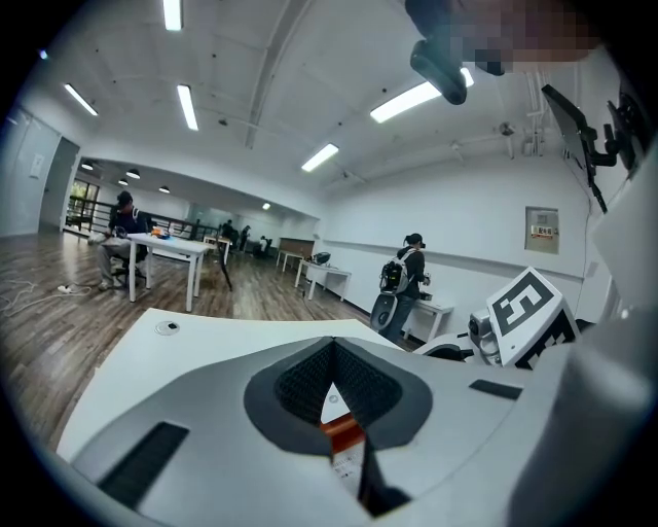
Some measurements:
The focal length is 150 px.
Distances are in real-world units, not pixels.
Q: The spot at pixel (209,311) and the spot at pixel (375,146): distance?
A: Best guess: 3.84 meters.
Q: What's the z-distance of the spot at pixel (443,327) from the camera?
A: Approximately 1.89 meters.
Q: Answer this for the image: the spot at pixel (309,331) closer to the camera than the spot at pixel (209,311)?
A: Yes
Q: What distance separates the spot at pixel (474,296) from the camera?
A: It's 1.64 meters away.
